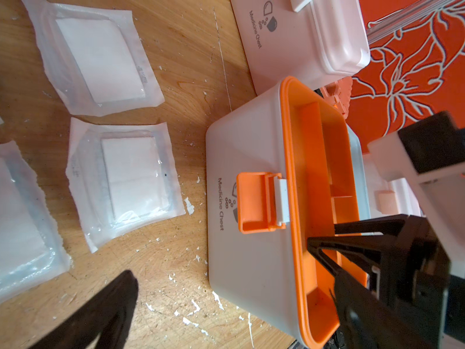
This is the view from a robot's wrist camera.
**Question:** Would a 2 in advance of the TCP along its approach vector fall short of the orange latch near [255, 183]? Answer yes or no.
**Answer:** yes

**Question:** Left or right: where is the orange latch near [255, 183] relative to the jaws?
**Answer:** right

